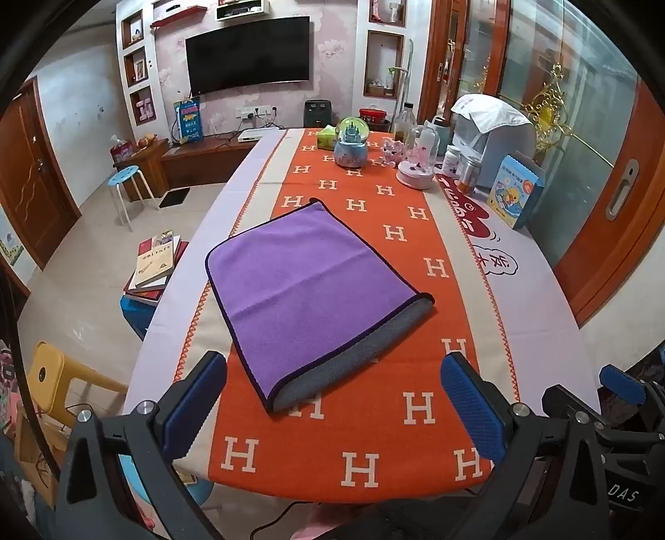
[INFO] z offset the spot at x=215, y=138 from the spot at x=454, y=93 (cm): 93.3
[INFO] camera-nearest of the spot at x=136, y=153 and the spot at x=354, y=352: spot at x=354, y=352
[INFO] additional distance the spot at x=436, y=260 beyond the spot at x=240, y=454 (cm): 22.3
[INFO] the spot at x=437, y=231 depth (from camera) (cm): 53.5
